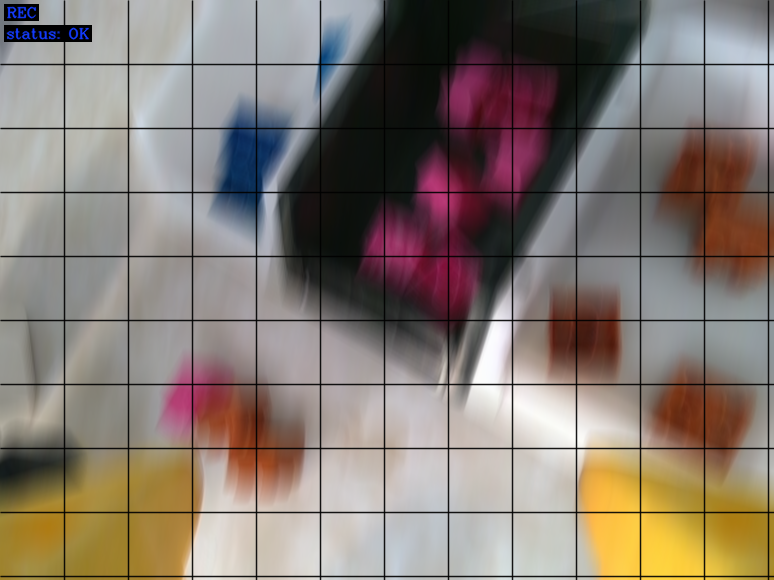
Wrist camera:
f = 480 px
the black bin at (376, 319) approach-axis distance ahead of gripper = 0.151 m.
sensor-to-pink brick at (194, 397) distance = 0.284 m.
